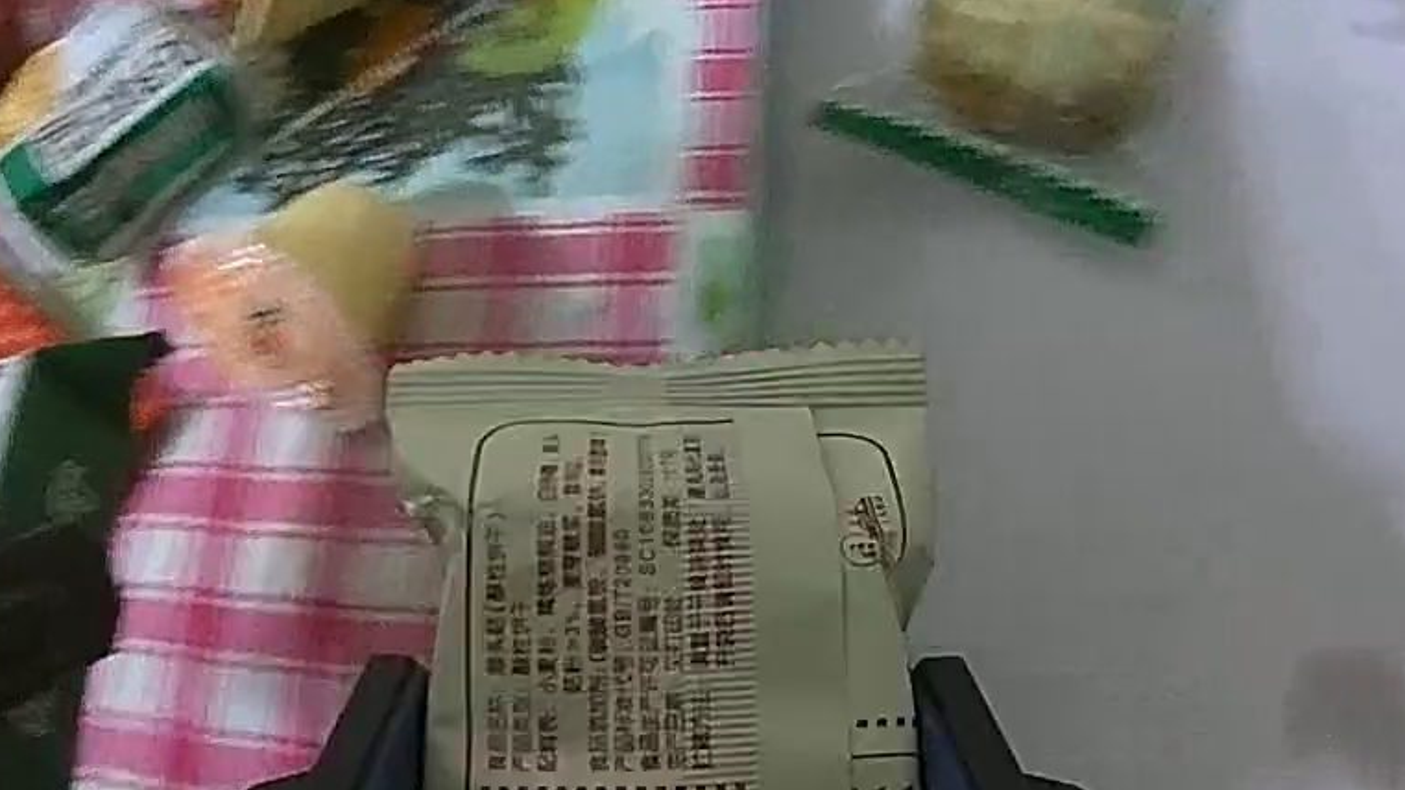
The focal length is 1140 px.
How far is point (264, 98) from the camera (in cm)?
24.7
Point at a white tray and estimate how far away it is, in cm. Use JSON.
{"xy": [1370, 373], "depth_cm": 18.3}
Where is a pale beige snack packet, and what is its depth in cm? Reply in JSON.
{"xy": [676, 707], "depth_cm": 10.7}
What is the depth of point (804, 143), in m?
0.219
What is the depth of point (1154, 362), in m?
0.191
